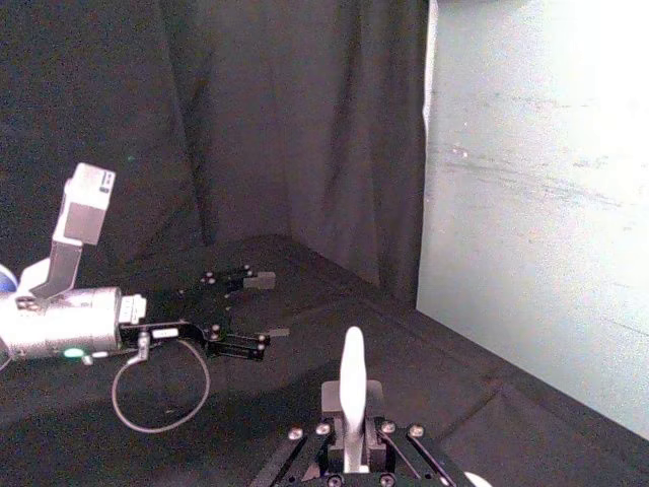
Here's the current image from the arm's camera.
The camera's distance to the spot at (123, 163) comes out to 28.2 inches.
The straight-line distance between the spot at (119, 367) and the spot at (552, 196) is 28.3 inches.
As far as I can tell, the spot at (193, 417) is 16.3 inches from the camera.
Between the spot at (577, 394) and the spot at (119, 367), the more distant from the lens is the spot at (577, 394).
